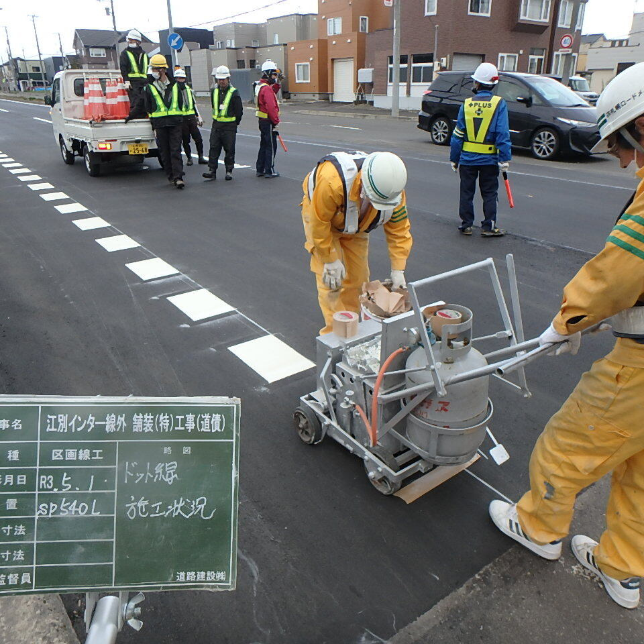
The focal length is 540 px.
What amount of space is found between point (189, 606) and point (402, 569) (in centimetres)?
97

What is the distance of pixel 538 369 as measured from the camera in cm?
415

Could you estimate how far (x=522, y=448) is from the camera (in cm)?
326

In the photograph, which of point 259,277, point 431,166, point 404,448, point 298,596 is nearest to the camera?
point 298,596

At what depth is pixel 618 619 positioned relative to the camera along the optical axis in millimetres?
2262

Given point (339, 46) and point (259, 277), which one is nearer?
point (259, 277)

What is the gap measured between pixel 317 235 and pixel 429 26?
30.9m

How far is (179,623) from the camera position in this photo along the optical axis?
7.39 feet

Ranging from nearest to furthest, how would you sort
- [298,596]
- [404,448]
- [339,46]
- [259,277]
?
[298,596] < [404,448] < [259,277] < [339,46]

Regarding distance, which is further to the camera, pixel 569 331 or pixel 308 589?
pixel 308 589

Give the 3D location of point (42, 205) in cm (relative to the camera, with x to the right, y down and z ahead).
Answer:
(-467, -195, 897)

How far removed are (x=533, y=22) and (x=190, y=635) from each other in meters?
35.8

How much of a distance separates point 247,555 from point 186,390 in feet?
5.20

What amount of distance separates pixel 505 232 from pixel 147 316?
496 cm

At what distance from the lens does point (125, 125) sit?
1032cm

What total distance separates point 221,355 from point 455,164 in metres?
4.53

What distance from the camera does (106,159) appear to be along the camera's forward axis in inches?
436

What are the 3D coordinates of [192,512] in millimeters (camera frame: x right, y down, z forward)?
(-422, 618, 1742)

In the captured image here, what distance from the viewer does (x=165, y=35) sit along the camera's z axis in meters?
38.0

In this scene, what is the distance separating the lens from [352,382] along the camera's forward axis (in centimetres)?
280

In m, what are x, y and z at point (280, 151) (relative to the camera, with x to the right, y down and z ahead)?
(-1.08, -4.48, 14.07)

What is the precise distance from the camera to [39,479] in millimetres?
1666
